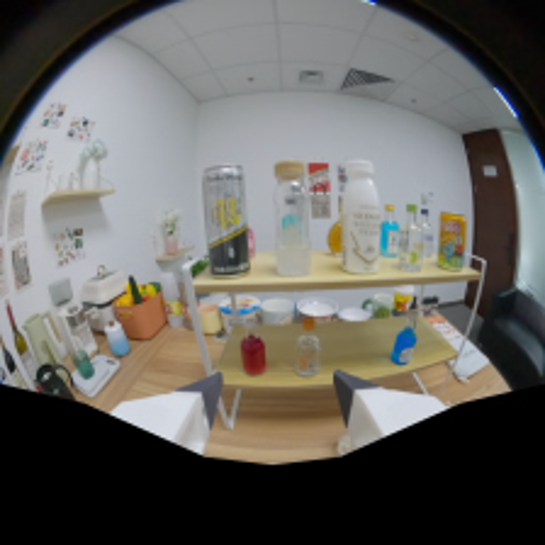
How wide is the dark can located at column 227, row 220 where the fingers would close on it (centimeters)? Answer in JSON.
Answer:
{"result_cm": 4.9}
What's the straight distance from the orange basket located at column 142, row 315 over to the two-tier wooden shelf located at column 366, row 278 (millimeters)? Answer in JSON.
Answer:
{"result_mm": 704}
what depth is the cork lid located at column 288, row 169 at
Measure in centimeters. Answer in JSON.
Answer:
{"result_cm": 23.3}
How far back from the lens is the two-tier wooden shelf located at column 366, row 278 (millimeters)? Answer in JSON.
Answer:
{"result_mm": 245}
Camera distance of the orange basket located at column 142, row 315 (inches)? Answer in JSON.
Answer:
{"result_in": 25.0}
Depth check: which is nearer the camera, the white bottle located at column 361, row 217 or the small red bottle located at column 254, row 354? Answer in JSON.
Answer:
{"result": "white bottle"}
